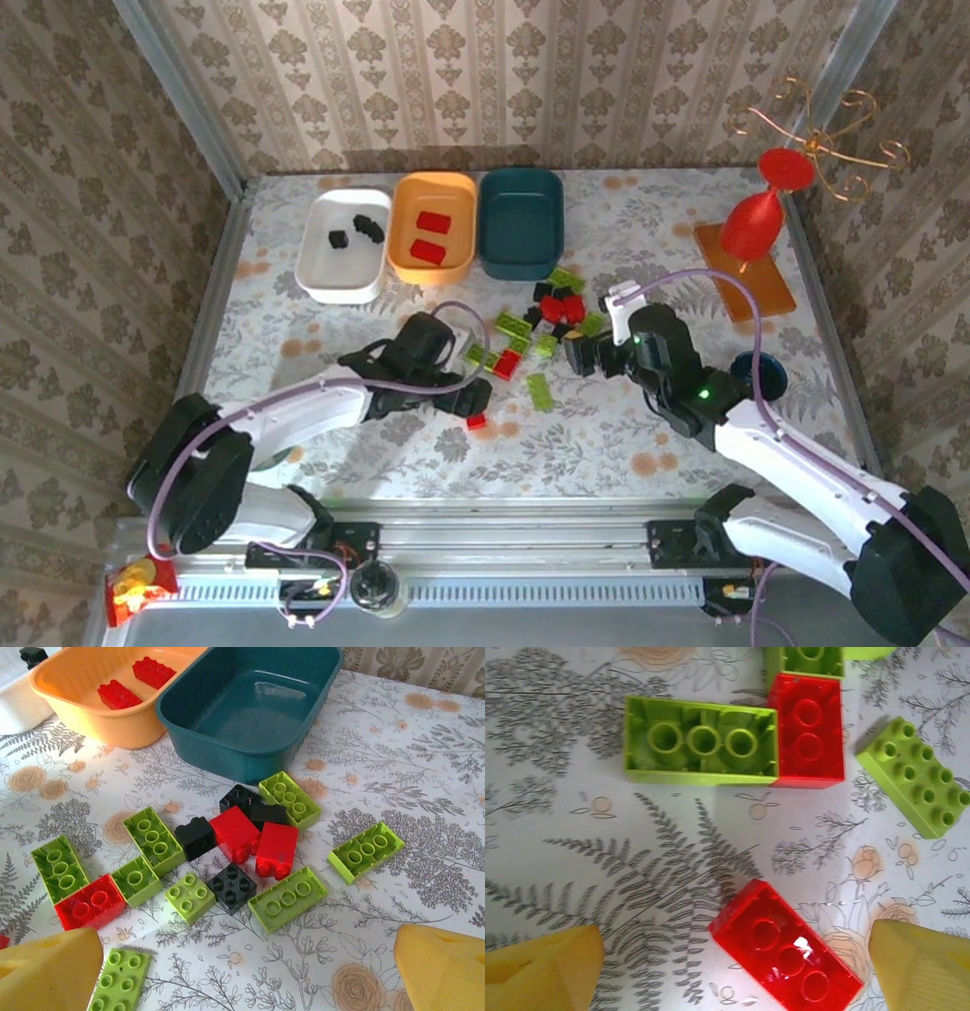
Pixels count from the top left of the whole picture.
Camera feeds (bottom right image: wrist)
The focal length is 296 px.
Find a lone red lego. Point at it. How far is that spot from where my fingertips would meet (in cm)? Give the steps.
Where the fingertips would meet: pixel (735, 937), depth ≈ 9.4 cm
Lone red lego: pixel (784, 954), depth ≈ 12.3 cm
Forward = object depth − fingertip depth = 12.3 − 9.4 = 2.9 cm
Right of the fingertips ≈ 2.1 cm
Down from the fingertips ≈ 1.8 cm
Total distance = √(forward² + right² + down²) = √(2.9² + 2.1² + 1.8²) = 4.0 cm
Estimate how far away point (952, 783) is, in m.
0.160
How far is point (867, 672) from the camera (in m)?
0.167
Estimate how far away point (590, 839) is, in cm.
13.1
